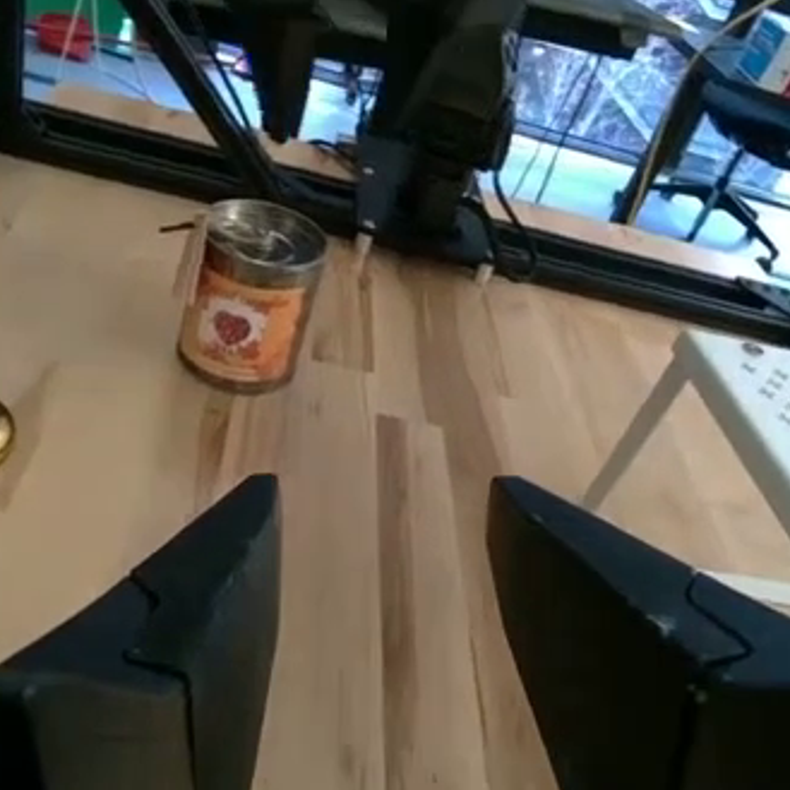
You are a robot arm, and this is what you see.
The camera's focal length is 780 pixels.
- the orange label near (x=243, y=318) horizontal side vs hand: Left.
- viewer distance to the orange label near (x=243, y=318): 43.8 centimeters.
